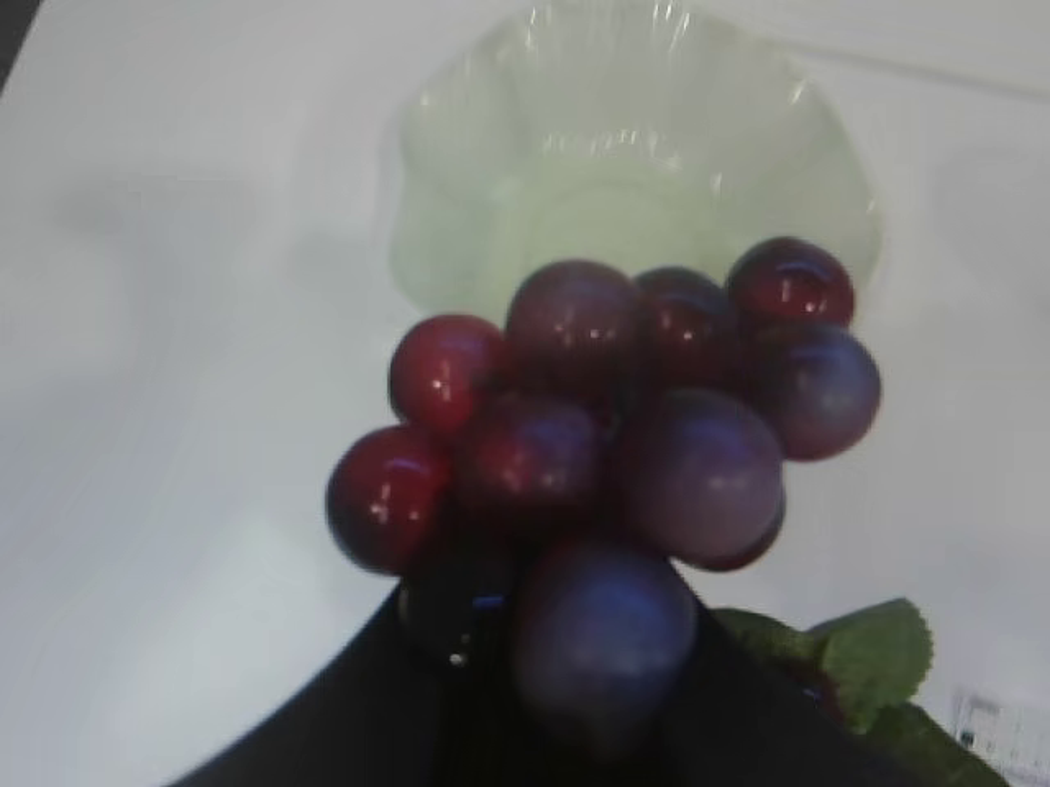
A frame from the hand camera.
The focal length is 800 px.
the grape at (607,614) width (m) ... 0.017
the grape at (607,614) range from camera (m) ... 0.081
